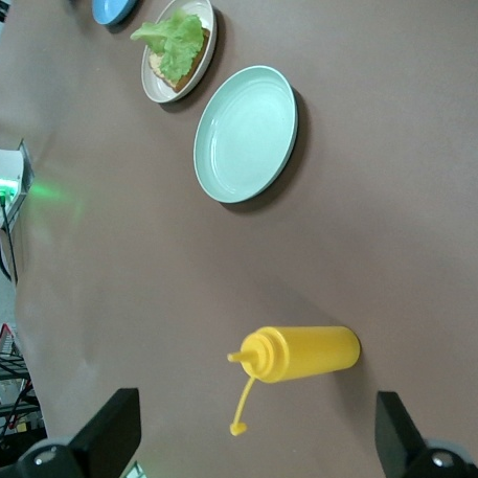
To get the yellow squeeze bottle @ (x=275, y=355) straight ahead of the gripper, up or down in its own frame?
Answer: down
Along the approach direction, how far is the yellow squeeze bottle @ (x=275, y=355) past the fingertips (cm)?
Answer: 17.3
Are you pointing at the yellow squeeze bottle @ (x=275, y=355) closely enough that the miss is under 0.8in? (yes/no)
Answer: No.
